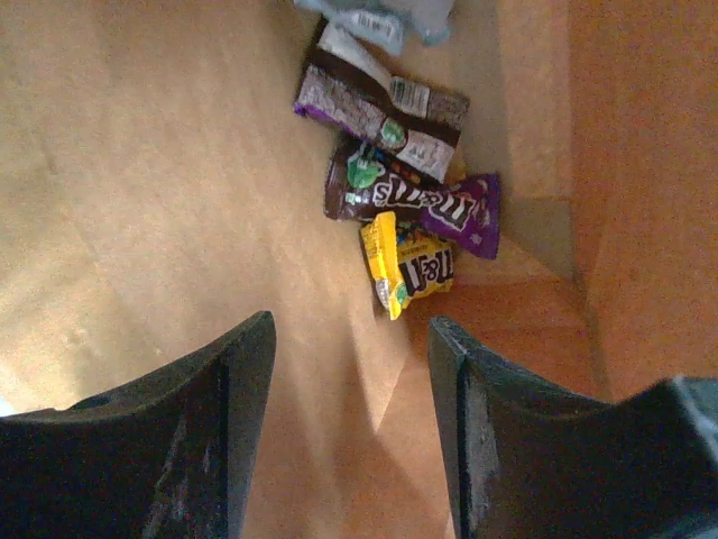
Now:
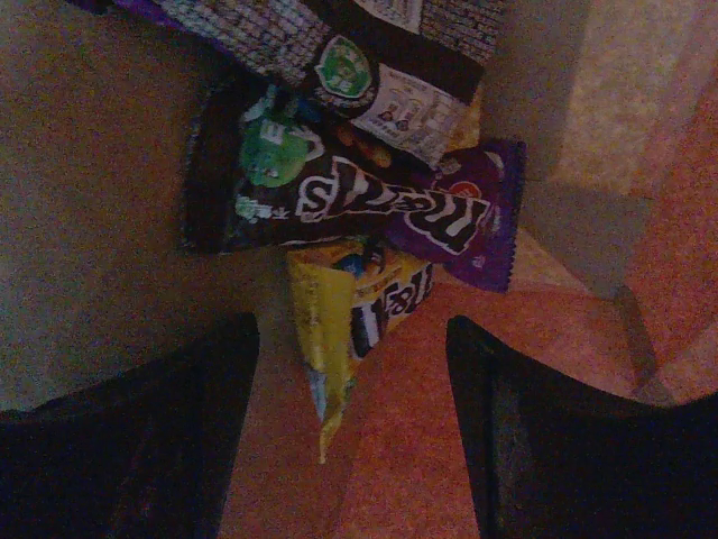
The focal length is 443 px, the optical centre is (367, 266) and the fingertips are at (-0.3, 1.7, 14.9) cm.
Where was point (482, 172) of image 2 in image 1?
[473, 188]
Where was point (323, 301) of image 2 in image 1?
[382, 235]
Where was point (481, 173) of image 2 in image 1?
[472, 188]
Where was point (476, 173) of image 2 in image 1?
[469, 189]
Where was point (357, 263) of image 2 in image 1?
[399, 236]
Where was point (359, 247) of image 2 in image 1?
[402, 230]
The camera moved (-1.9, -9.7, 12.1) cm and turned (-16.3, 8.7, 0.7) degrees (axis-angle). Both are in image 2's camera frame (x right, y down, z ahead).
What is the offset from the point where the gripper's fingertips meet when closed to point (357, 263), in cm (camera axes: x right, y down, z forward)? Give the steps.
In image 1: (399, 236)
Lens distortion: small
With the camera's turn undone = (399, 236) rotated by (16.3, -8.7, -0.7) degrees = (330, 103)
Parallax in y = 103 − 263 = -160 px
Pixels from centre = 103 − 266 = -163 px
Depth = (focal length × move down − pixels from centre × move ahead) / parallax = (443 × (-9.7) − (-163) × 12.1) / (-160) = (-4297.1 − (-1972.3)) / (-160) = -2324.8 / (-160) = 14.5 cm
Right of the camera = (x − centre x) × depth / focal length = (357 − 367) × 14.5 / 443 = -0.3 cm
Down from the camera = (y − centre y) × depth / focal length = (263 − 266) × 14.5 / 443 = -0.1 cm
Offset = (right, down, depth) − fingertips = (-0.3, -0.1, 14.5) − (-0.3, 1.7, 14.9) = (0.0, -1.8, -0.4) cm
Between the fingers? maybe
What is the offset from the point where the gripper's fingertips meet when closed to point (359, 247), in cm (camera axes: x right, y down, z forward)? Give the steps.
In image 1: (402, 230)
Lens distortion: small
With the camera's turn undone = (402, 230) rotated by (16.3, -8.7, -0.7) degrees = (333, 96)
Parallax in y = 96 − 247 = -151 px
Pixels from centre = 96 − 266 = -170 px
Depth = (focal length × move down − pixels from centre × move ahead) / parallax = (443 × (-9.7) − (-170) × 12.1) / (-151) = (-4297.1 − (-2057)) / (-151) = -2240.1 / (-151) = 14.8 cm
Right of the camera = (x − centre x) × depth / focal length = (359 − 367) × 14.8 / 443 = -0.3 cm
Down from the camera = (y − centre y) × depth / focal length = (247 − 266) × 14.8 / 443 = -0.6 cm
Offset = (right, down, depth) − fingertips = (-0.3, -0.6, 14.8) − (-0.3, 1.7, 14.9) = (0.0, -2.3, -0.1) cm
Between the fingers? no
